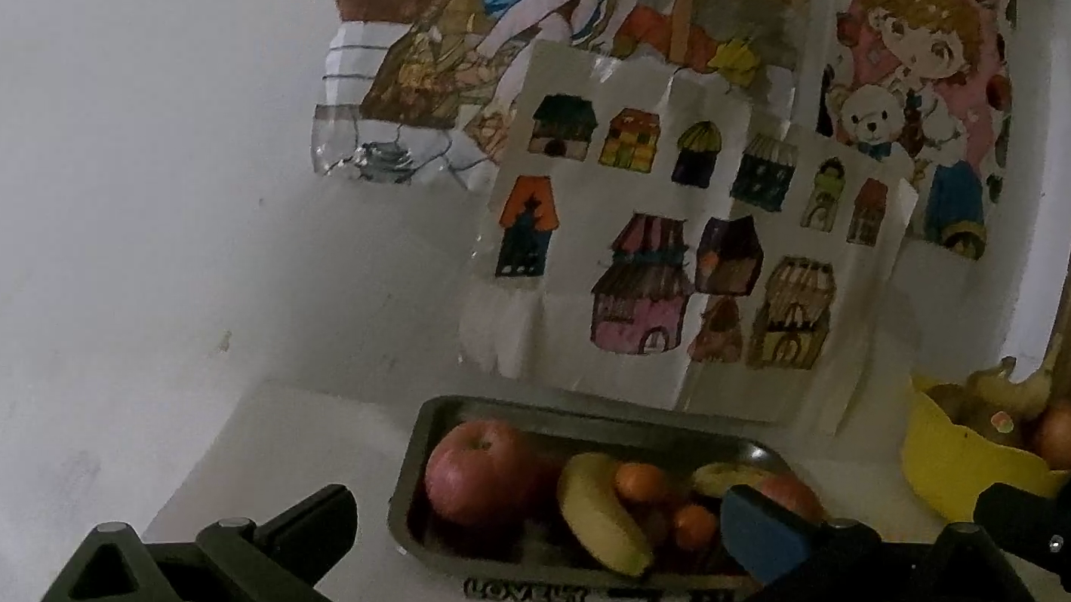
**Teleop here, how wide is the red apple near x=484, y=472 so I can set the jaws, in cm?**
6.6 cm, roughly.

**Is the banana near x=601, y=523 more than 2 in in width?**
no

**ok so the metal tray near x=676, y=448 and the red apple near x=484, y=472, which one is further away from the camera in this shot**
Probably the metal tray.

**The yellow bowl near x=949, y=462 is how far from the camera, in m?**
About 0.383 m.

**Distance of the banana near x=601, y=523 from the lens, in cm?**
Roughly 30.1 cm.

